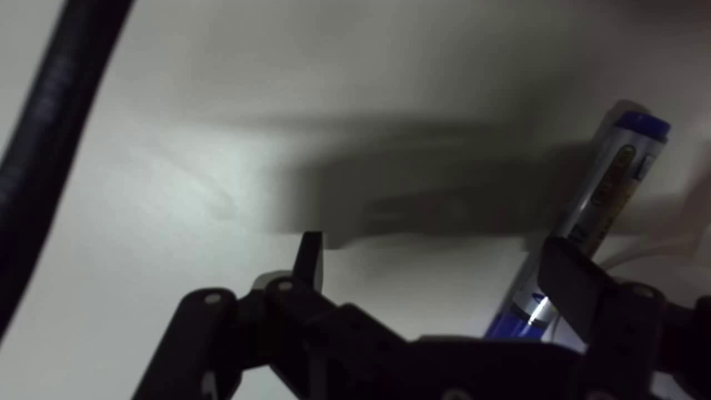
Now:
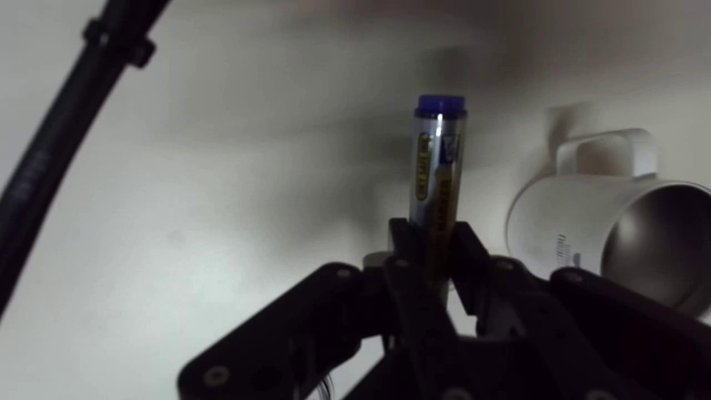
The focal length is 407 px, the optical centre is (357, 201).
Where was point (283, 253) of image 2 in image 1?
hidden
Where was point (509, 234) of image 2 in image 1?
hidden
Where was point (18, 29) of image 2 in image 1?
out of view
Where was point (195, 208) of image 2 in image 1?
[118, 245]
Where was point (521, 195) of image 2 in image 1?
hidden
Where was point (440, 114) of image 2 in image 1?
moved
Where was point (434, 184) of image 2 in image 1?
moved
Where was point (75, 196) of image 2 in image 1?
out of view
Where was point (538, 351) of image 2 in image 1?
on the gripper
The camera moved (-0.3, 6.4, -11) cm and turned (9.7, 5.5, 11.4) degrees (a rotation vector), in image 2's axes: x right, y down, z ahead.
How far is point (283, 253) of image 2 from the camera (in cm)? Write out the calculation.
Same point in image 1: hidden, so can't triangulate
Depth by eye ≈ 28.0 cm
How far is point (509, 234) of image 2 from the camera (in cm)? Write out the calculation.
Same point in image 1: hidden, so can't triangulate
Depth by eye ≈ 29.6 cm
